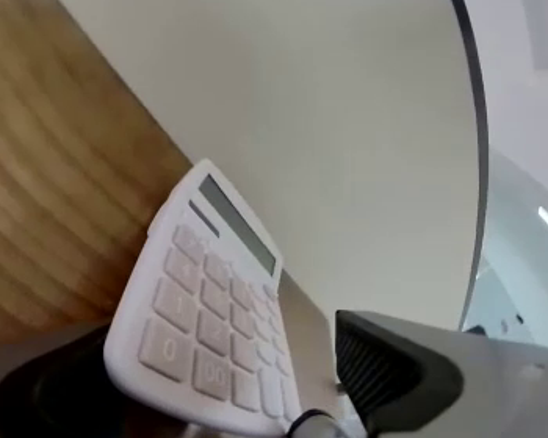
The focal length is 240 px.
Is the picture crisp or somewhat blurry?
The picture is somewhat blurry.
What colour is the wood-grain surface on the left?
The wood-grain surface is brown.
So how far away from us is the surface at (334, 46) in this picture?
around 5.4 inches
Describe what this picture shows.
A tilted close-up shows a pale calculator between dark gripper parts, with a brown wood-grain surface on the left and a large plain whitish panel behind it.
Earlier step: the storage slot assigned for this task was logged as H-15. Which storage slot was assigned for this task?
The assigned storage slot was H-15.
